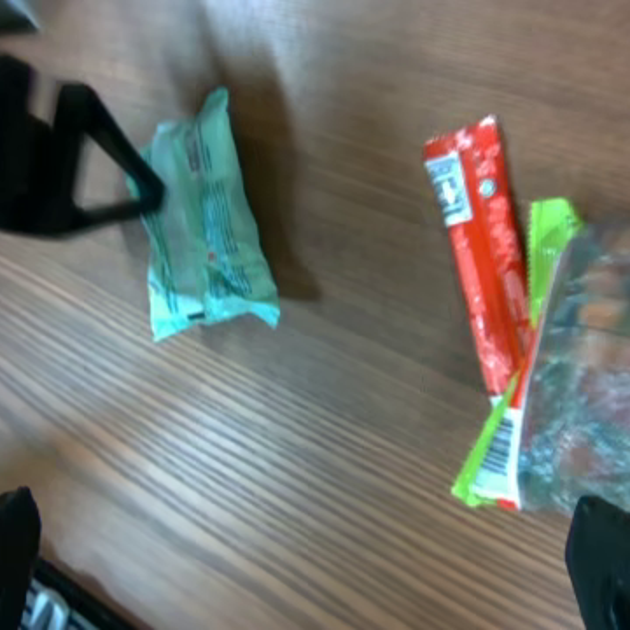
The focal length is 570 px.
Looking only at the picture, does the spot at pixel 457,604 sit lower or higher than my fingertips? lower
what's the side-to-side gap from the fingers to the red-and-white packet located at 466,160 right 0.075 m
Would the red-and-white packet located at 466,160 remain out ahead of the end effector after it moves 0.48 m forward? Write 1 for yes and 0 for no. 0
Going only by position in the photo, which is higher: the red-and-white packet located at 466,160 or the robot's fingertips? the red-and-white packet located at 466,160
